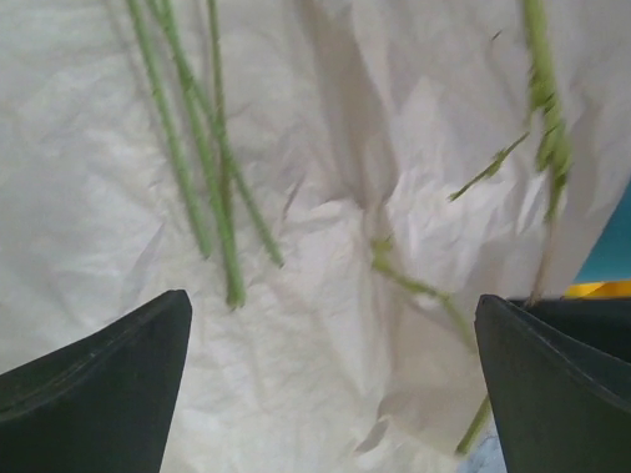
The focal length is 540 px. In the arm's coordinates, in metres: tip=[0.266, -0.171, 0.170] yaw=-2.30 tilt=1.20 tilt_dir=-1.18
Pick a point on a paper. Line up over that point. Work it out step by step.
Paper: at (0, 231)
Where the gripper would land: (94, 302)
Error right in the image: about -0.040 m
Error up in the image: about 0.030 m
Image right, in the arm's axes = (cos(yaw), sin(yaw)) = (cos(-2.30), sin(-2.30)) = (-0.666, -0.746)
Image up, in the arm's axes = (-sin(yaw), cos(yaw)) = (0.746, -0.666)
Move = error right * image right + error up * image up = -0.040 * (-0.666, -0.746) + 0.030 * (0.746, -0.666) = (0.049, 0.010) m
Goal = tip + move = (0.266, -0.171) + (0.049, 0.010) = (0.315, -0.161) m
Distance to move = sqrt(0.049^2 + 0.010^2) = 0.050 m
Lined up before moving (within 0.02 m)? 0.050 >= 0.02, so no
